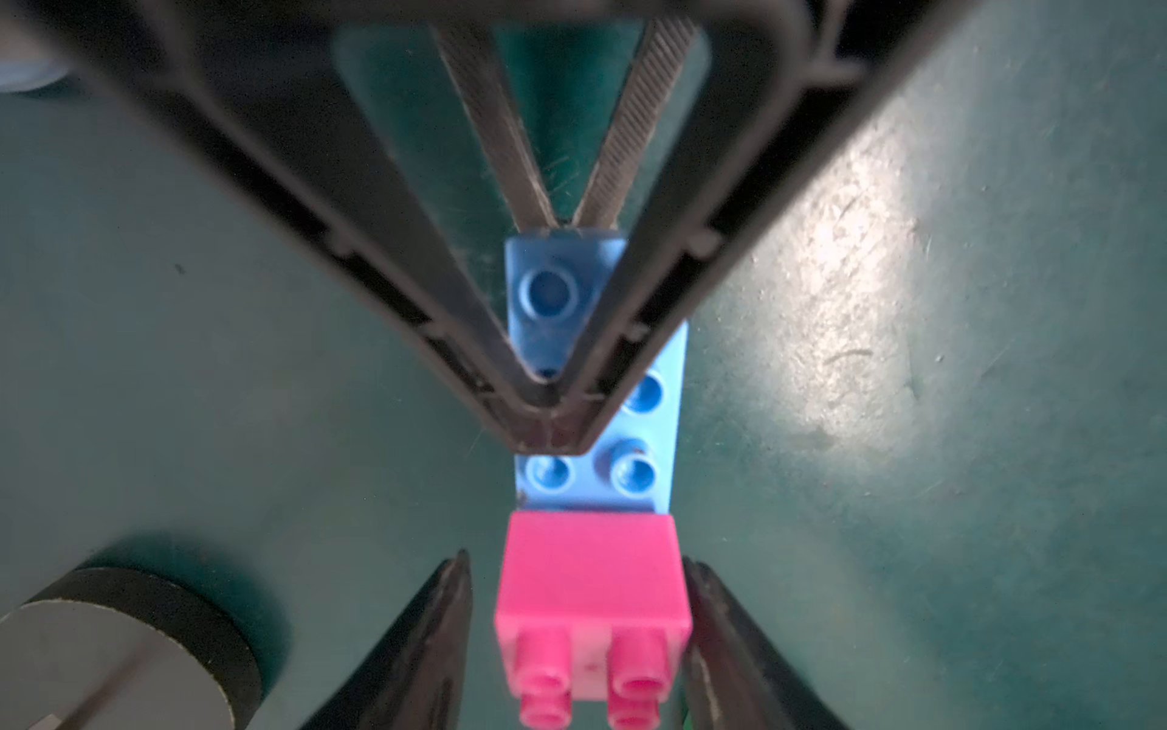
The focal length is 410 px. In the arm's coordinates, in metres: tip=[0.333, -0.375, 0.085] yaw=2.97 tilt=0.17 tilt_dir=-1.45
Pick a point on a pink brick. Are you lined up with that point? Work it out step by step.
Pink brick: at (593, 622)
Going straight down, the gripper lands at: (578, 586)
Gap right in the image ≈ 0.004 m
Gap up in the image ≈ 0.020 m (as if seen from straight overhead; perspective puts the point's pixel below the landing spot)
Image right, in the arm's axes = (cos(yaw), sin(yaw)) = (cos(2.97), sin(2.97)) = (-0.985, 0.171)
Image up, in the arm's axes = (-sin(yaw), cos(yaw)) = (-0.171, -0.985)
Move = gap right × image right + gap up × image up = 0.004 × (-0.985, 0.171) + 0.020 × (-0.171, -0.985) = (-0.007, -0.019) m
Target = tip + move = (0.333, -0.375) + (-0.007, -0.019) = (0.326, -0.394) m
Length of the move = √((-0.007)² + (-0.019)²) = 0.02025 m
Lined up (within 0.02 m)? 0.02025 ≥ 0.02, so no
